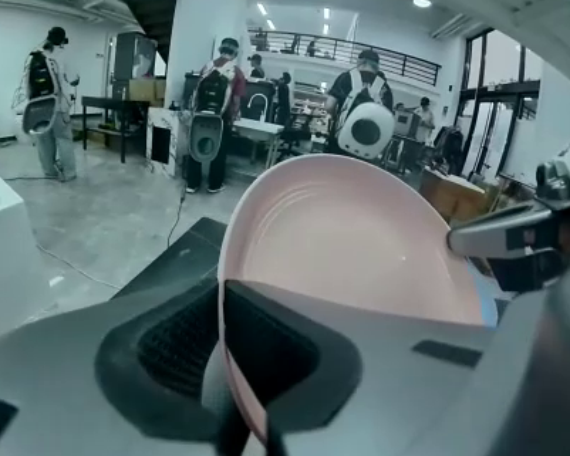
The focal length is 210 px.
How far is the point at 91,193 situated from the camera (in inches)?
55.37

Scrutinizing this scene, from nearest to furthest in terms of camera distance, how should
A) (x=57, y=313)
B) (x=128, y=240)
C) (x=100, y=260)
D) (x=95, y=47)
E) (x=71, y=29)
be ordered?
(x=57, y=313), (x=100, y=260), (x=128, y=240), (x=71, y=29), (x=95, y=47)

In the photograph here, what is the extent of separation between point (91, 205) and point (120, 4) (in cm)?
393.7

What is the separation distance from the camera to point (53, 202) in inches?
43.50

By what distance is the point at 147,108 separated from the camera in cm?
218.6

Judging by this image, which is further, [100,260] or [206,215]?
[206,215]

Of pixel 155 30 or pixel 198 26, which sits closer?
pixel 198 26

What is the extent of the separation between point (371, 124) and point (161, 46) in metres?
4.267

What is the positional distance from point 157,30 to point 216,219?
387.9 cm

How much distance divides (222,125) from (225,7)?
4.955 ft

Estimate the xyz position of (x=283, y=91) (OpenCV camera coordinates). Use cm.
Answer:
(6.4, -170.1, 239.9)

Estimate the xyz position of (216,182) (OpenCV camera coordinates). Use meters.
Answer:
(-0.698, -0.464, 2.113)

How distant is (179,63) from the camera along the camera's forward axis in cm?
203.5

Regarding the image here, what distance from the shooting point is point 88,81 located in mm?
2471

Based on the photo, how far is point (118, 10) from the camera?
182.6 cm

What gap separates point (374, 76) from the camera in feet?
4.695

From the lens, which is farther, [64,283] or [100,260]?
[100,260]

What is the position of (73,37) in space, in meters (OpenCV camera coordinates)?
(-3.735, -3.434, 1.625)

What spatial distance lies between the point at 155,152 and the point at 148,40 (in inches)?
89.26

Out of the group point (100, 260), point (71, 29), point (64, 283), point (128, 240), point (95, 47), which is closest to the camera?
point (64, 283)

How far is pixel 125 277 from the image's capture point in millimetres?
964

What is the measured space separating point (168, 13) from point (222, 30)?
1.749m

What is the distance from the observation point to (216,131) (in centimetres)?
168.1
